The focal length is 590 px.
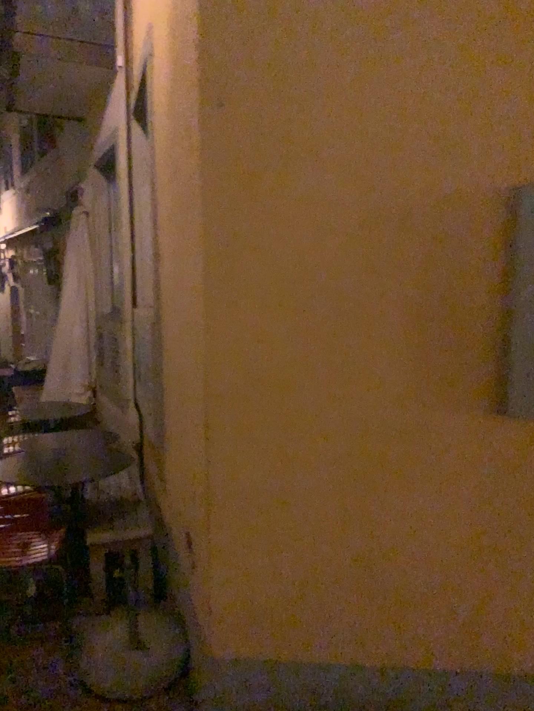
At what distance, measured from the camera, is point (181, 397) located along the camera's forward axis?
2.88 m

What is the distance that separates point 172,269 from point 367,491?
1535 millimetres

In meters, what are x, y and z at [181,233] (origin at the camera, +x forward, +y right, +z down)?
(2.74, -0.40, -0.53)

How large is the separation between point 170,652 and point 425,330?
174 centimetres

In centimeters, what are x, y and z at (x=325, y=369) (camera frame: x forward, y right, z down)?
(192, 19, 7)

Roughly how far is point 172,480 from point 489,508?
5.25ft

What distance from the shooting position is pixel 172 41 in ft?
9.07

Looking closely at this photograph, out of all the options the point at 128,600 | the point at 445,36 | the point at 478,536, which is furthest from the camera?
the point at 128,600

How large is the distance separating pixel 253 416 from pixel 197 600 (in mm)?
948

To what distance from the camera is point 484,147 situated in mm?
1781

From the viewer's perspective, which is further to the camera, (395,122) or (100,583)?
(100,583)

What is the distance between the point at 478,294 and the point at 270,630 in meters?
1.34

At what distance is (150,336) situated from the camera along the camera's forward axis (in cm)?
328

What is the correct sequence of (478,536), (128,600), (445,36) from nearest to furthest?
(445,36) → (478,536) → (128,600)

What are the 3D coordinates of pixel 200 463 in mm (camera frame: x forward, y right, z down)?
(2068, -230, 408)

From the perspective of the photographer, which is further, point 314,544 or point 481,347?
point 314,544

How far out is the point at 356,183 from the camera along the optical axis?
1.83 m

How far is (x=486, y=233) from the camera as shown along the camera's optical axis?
1.82 meters

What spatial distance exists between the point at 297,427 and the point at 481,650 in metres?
0.98

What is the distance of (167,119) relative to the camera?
288 centimetres

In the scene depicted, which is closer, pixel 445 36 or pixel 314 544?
pixel 445 36

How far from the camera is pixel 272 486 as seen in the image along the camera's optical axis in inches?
78.0

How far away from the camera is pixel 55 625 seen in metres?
3.00
